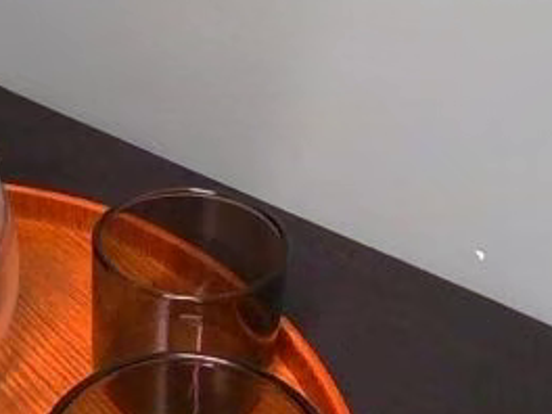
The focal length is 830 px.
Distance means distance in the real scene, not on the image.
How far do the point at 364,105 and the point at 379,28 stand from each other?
1.42 inches

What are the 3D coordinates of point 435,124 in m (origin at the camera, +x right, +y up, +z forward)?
(0.068, 0.035, 0.373)

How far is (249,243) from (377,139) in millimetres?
122

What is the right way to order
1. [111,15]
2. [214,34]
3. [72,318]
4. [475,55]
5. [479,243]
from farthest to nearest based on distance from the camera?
[111,15] > [214,34] > [479,243] > [475,55] > [72,318]

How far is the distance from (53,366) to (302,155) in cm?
17.7

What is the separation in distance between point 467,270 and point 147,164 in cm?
17.5

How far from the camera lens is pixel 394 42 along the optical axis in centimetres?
37.0

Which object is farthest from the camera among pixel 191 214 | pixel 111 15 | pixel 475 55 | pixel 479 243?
pixel 111 15

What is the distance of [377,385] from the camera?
1.036 feet

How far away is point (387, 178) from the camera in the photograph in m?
0.396

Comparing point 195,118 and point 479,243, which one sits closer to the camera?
point 479,243

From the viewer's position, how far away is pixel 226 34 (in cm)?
41.7

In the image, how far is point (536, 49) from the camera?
0.338 m

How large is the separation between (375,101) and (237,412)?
221mm

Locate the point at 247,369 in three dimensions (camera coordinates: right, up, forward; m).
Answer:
(-0.007, -0.037, 0.189)

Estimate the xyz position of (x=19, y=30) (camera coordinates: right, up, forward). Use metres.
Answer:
(-0.160, 0.111, 0.504)

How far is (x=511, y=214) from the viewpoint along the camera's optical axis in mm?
368

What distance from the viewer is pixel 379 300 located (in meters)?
0.364

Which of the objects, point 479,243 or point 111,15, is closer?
point 479,243

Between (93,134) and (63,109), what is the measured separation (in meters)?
0.049

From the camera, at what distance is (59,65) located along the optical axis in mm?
495

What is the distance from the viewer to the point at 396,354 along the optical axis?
33.4 cm
